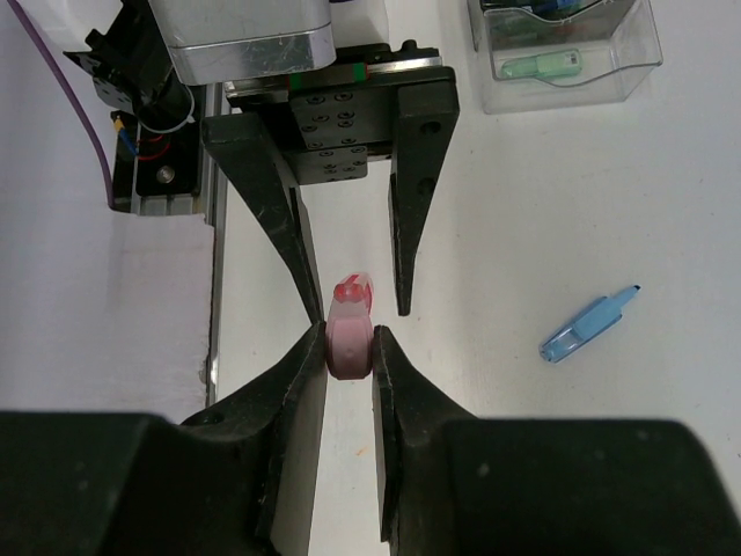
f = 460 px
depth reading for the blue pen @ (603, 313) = 42.6 cm
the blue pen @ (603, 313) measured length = 11.5 cm
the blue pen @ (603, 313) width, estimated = 2.6 cm
